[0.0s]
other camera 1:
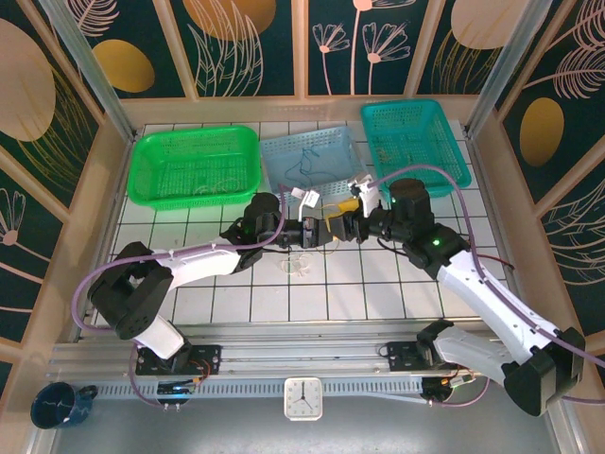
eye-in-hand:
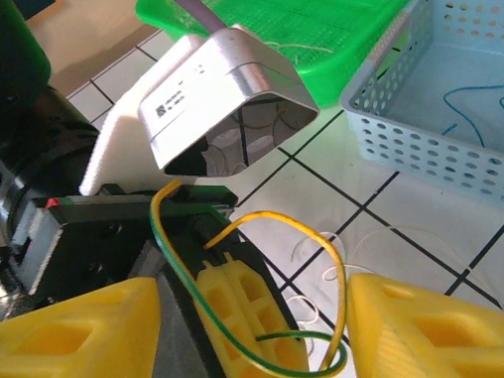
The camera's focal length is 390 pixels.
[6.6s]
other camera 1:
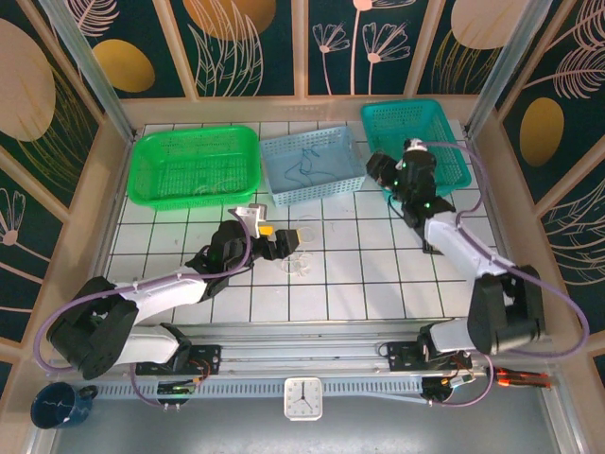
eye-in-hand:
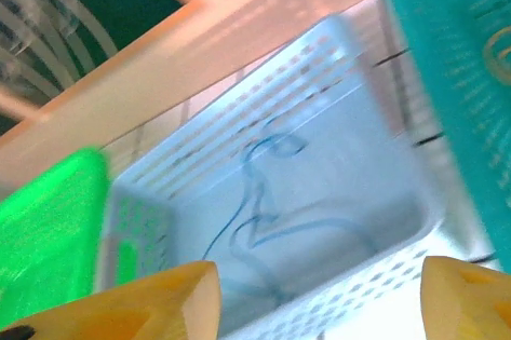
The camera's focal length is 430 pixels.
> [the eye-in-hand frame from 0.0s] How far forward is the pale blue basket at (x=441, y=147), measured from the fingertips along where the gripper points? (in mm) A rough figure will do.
approx. 212 millimetres
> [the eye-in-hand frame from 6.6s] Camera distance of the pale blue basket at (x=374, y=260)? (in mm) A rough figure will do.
approx. 229 millimetres
